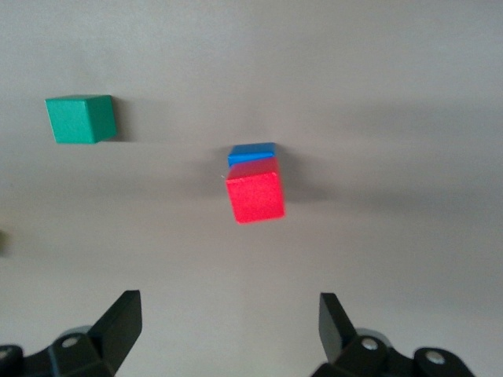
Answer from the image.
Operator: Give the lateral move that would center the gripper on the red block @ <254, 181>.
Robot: right: 0.5 inches
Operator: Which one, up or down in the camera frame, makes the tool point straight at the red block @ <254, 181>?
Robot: up
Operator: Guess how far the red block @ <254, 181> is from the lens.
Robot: 10.9 inches
